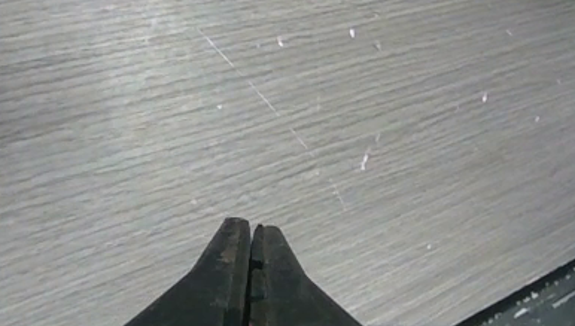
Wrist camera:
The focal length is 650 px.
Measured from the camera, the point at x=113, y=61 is 20.1 centimetres away.
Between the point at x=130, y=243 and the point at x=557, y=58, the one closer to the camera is the point at x=130, y=243.
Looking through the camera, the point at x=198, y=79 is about 22.1 centimetres away.
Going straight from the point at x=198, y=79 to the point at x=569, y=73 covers 22.7 centimetres.
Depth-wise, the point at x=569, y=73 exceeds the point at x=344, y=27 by 10.2 centimetres.
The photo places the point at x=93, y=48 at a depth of 19.6 centimetres.
